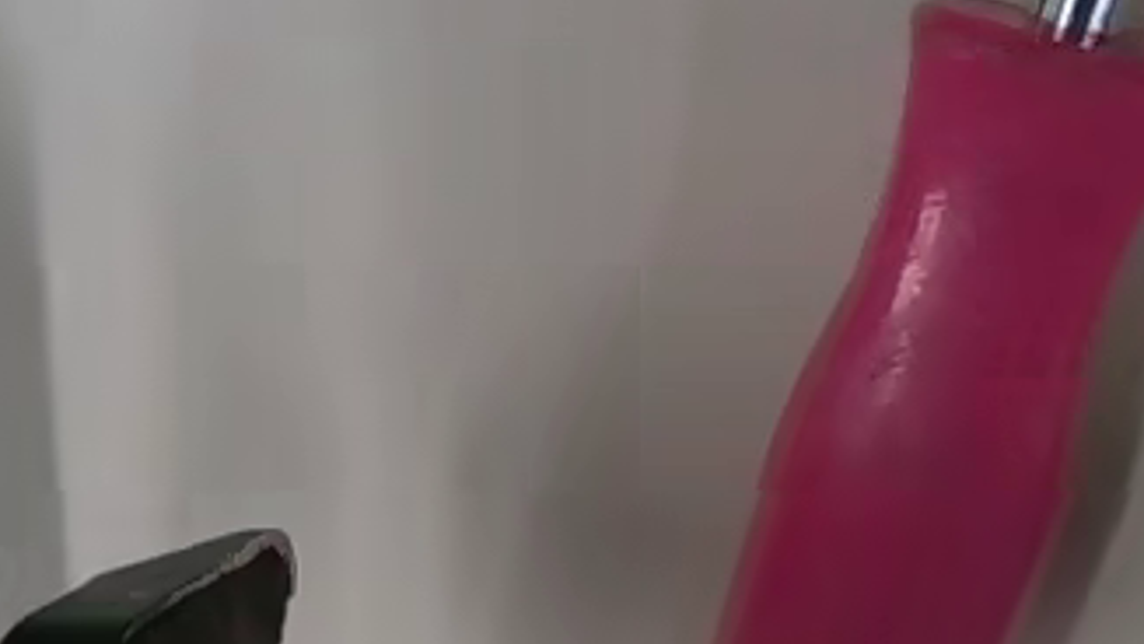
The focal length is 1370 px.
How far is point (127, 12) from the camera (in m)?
0.109
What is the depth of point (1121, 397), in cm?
10.4
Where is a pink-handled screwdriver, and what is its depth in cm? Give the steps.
Pixel: (914, 470)
Opposite edges: (852, 278), (1081, 364)
Apparent size = √((1081 - 852)² + (364 - 278)²) = 245 px
True size ≈ 1.7 cm
Depth = focal length · true size / apparent size = 1370 · 1.7 / 245 = 9.5 cm
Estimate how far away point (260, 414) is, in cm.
12.4
